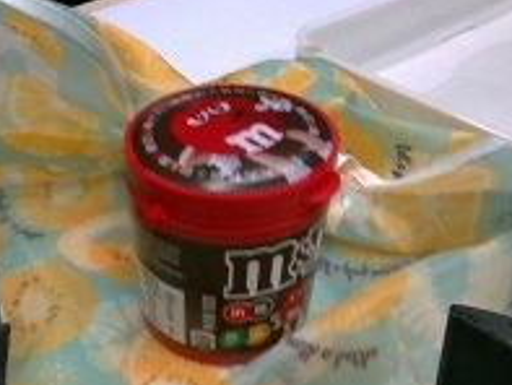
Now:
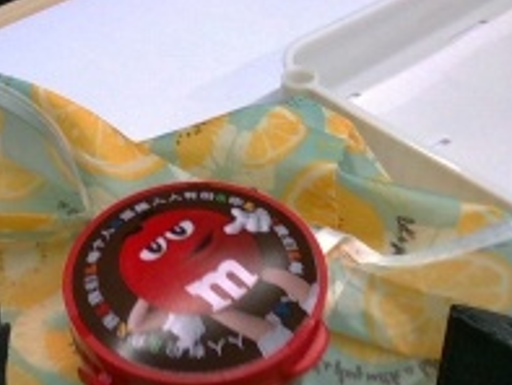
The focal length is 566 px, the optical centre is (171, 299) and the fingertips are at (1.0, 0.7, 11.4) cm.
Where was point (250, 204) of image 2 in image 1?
[275, 95]
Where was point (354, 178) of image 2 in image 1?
[359, 110]
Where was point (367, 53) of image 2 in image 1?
[369, 44]
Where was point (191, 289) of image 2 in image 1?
[230, 138]
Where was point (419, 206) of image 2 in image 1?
[415, 134]
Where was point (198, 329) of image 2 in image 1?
[236, 164]
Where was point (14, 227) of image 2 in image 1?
[65, 150]
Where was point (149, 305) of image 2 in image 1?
[196, 149]
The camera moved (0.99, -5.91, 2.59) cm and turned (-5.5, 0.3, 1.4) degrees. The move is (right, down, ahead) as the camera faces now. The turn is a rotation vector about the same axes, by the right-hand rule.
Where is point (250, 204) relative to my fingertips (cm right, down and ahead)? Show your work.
In image 1: (275, 95)
Lens distortion: small
Corrected for the turn = (275, 95) rotated by (5.5, -0.3, -1.4) degrees = (270, 29)
Parallax in y = 29 - 204 = -175 px
Pixels from centre = 29 - 299 = -270 px
Depth = (focal length · move down - pixels from centre · move ahead) / parallax = (566 · (-5.91) - (-270) · 2.59) / (-175) = (-3345.06 - (-699.3)) / (-175) = -2645.76 / (-175) = 15.1 cm
Right of the camera = (x - centre x) · depth / focal length = (250 - 171) · 15.1 / 566 = 2.1 cm
Down from the camera = (y - centre y) · depth / focal length = (204 - 299) · 15.1 / 566 = -2.5 cm
From the fingertips = (right, down, depth) - fingertips = (2.1, -2.5, 15.1) - (1.0, 0.7, 11.4) = (1.1, -3.2, 3.7) cm
Would closing now pinch that exact spot? no
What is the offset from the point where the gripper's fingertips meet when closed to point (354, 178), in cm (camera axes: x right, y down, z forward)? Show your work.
In image 1: (359, 110)
Lens distortion: small
Corrected for the turn = (359, 110) rotated by (5.5, -0.3, -1.4) degrees = (357, 43)
Parallax in y = 43 - 178 = -135 px
Pixels from centre = 43 - 299 = -256 px
Depth = (focal length · move down - pixels from centre · move ahead) / parallax = (566 · (-5.91) - (-256) · 2.59) / (-135) = (-3345.06 - (-663.04)) / (-135) = -2682.02 / (-135) = 19.9 cm
Right of the camera = (x - centre x) · depth / focal length = (354 - 171) · 19.9 / 566 = 6.4 cm
Down from the camera = (y - centre y) · depth / focal length = (178 - 299) · 19.9 / 566 = -4.3 cm
From the fingertips = (right, down, depth) - fingertips = (6.4, -4.3, 19.9) - (1.0, 0.7, 11.4) = (5.4, -5.0, 8.5) cm
Would closing now pinch that exact spot? no
